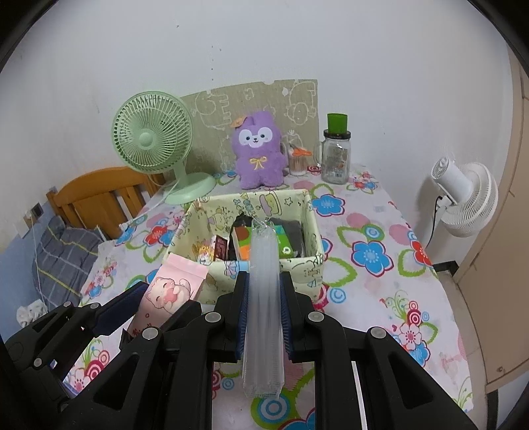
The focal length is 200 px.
To make the purple plush toy bump the pink card seen at x=177, y=282 by a sideways shove, should the shove go leftward or rightward, as the camera sees it? Return JSON.
Answer:
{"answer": "leftward"}
Would the pink card seen at x=177, y=282 need a longer hook than the purple plush toy to pull it in to the camera? Return JSON.
Answer:
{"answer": "no"}
If you pan a magnifier downward starting at the photo's top edge, which of the pink card seen at x=177, y=282 or the purple plush toy does it pass over first? Return JSON.
Answer:
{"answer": "the purple plush toy"}
If the photo were flipped upside down, which of the purple plush toy or the pink card seen at x=177, y=282 would end up nearer the top edge? Return JSON.
Answer:
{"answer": "the pink card"}
In a mirror-image copy of this photo, is the purple plush toy to the left or right of the pink card seen at x=177, y=282? Return JSON.
Answer:
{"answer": "left"}
